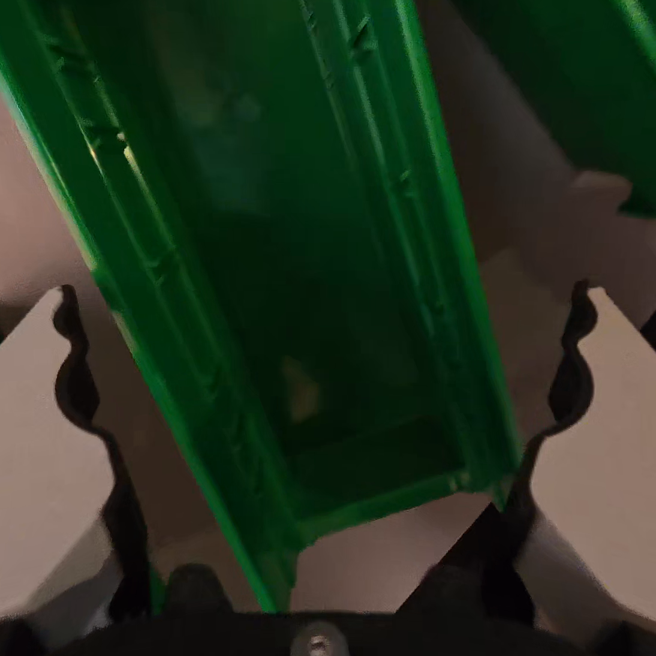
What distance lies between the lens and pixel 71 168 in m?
0.133

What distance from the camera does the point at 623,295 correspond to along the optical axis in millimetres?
261

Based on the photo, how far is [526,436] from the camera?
0.931 feet

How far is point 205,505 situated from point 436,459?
0.459ft

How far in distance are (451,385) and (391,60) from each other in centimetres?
11.4

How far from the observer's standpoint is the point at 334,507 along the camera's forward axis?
0.225 meters

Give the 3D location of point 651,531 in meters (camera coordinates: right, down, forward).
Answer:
(0.043, 0.027, 0.066)

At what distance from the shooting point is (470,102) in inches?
8.81

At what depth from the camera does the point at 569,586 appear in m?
0.063

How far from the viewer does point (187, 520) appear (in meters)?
0.284

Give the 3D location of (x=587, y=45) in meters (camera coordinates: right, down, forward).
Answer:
(0.081, -0.088, 0.150)

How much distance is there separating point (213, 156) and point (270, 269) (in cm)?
5.6

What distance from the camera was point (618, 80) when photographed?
0.494ft

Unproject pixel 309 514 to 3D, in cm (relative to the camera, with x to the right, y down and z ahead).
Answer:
(-0.8, 8.7, 22.8)

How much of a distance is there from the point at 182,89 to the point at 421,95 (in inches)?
4.89

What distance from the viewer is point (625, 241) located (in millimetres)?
251
